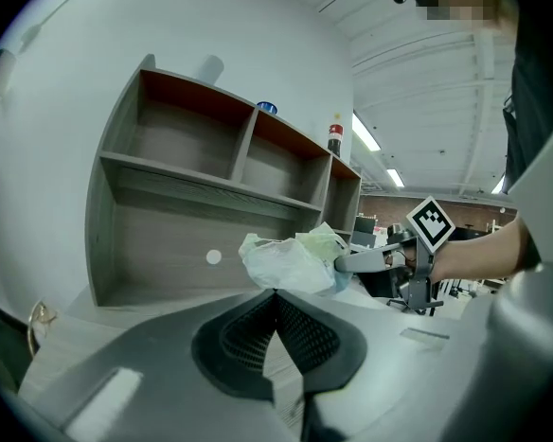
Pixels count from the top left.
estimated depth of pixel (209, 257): 43.0 centimetres
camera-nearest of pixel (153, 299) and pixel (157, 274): pixel (153, 299)
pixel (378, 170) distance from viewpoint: 353.2 centimetres
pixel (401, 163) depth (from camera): 278.4 centimetres
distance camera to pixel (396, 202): 436.0 centimetres
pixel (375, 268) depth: 17.8 centimetres
